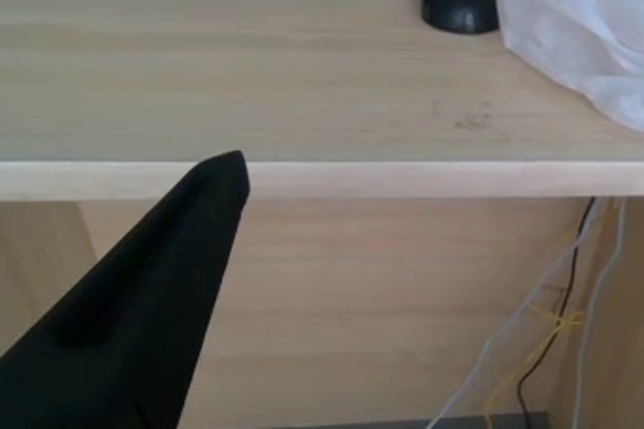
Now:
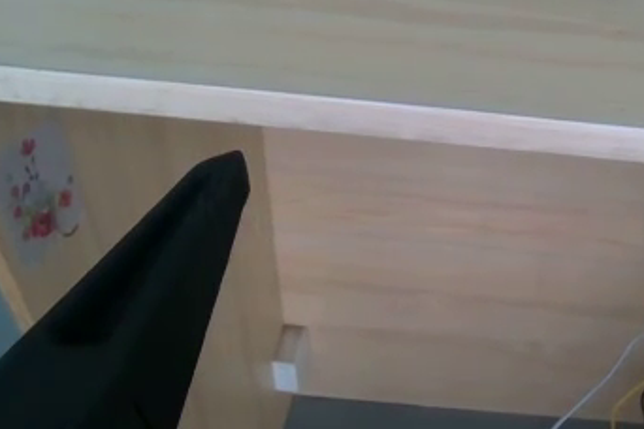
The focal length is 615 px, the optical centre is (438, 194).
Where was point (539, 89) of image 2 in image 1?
[181, 121]
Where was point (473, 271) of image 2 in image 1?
[323, 284]
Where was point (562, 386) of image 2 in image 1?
[438, 387]
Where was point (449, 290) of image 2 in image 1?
[302, 305]
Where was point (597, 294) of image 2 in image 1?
[455, 293]
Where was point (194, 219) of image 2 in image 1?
on the gripper
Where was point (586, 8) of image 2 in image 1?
[297, 16]
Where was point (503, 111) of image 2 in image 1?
[119, 154]
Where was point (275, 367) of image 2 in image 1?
hidden
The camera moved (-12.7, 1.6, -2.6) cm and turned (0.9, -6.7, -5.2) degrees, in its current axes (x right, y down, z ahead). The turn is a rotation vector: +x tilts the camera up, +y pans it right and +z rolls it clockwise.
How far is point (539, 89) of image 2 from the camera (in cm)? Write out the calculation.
Same point in image 1: (181, 121)
Lens distortion: small
Without the rotation = (181, 121) rotated by (-0.9, 6.7, 5.2) degrees = (269, 115)
Parallax in x = 269 - 539 = -270 px
Pixels from centre = 269 - 438 = -169 px
Depth = (focal length * move right - pixels from centre * move ahead) / parallax = (615 * (-12.7) - (-169) * (-2.6)) / (-270) = (-7810.5 - 439.4) / (-270) = -8249.9 / (-270) = 30.6 cm
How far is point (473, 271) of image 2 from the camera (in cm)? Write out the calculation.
Same point in image 1: (323, 284)
Lens distortion: small
Without the rotation = (323, 284) rotated by (-0.9, 6.7, 5.2) degrees = (388, 285)
Parallax in x = 388 - 473 = -85 px
Pixels from centre = 388 - 438 = -50 px
Depth = (focal length * move right - pixels from centre * move ahead) / parallax = (615 * (-12.7) - (-50) * (-2.6)) / (-85) = (-7810.5 - 130) / (-85) = -7940.5 / (-85) = 93.4 cm
